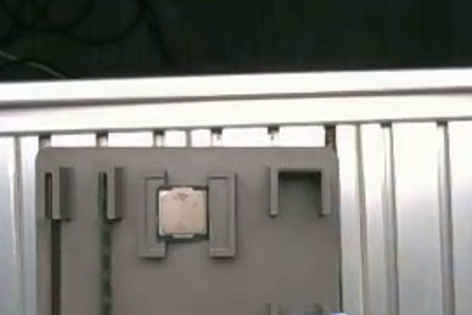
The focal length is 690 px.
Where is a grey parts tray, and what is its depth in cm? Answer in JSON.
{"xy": [182, 258], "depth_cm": 47.5}
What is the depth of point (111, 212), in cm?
45.4
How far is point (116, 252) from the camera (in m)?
0.47
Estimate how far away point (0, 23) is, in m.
1.32
